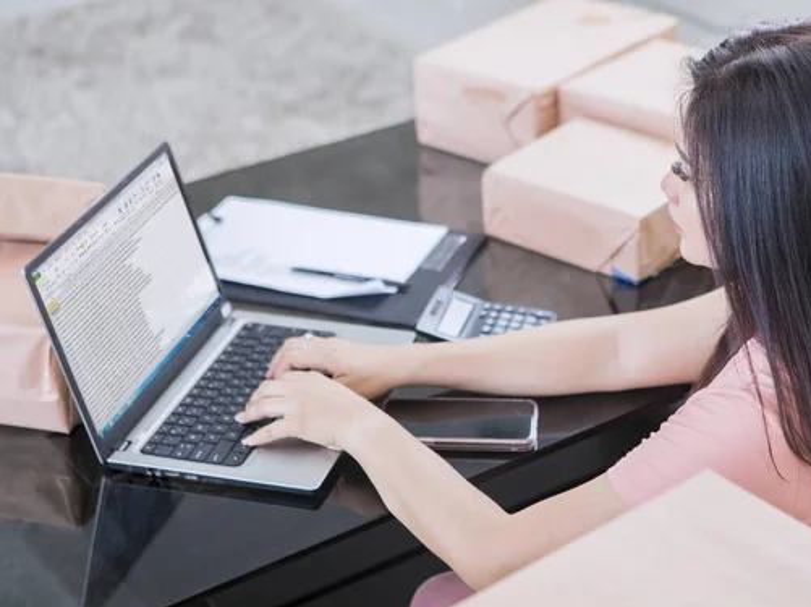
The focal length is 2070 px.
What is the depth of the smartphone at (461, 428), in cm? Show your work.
Edge pixels: (385, 410), (538, 414)
Physical size across the line of sight ≈ 16.4 cm
Size in pixels = √((538 - 385)² + (414 - 410)²) = 153 px
Depth = focal length · physical size / size in pixels = 2070 · 16.4 / 153 = 221.9 cm
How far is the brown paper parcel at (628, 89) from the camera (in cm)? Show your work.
Edge pixels: (558, 88), (685, 88)
Physical size across the line of sight ≈ 16.2 cm
Size in pixels = 685 - 558 = 127 px
Depth = focal length · physical size / size in pixels = 2070 · 16.2 / 127 = 264.0 cm
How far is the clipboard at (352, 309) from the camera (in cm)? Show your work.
Edge pixels: (226, 296), (485, 241)
Physical size across the line of sight ≈ 31.1 cm
Size in pixels = √((485 - 226)² + (296 - 241)²) = 265 px
Depth = focal length · physical size / size in pixels = 2070 · 31.1 / 265 = 242.9 cm
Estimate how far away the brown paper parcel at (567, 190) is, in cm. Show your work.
Edge pixels: (482, 200), (666, 200)
Physical size across the line of sight ≈ 22.1 cm
Size in pixels = 666 - 482 = 184 px
Depth = focal length · physical size / size in pixels = 2070 · 22.1 / 184 = 248.6 cm
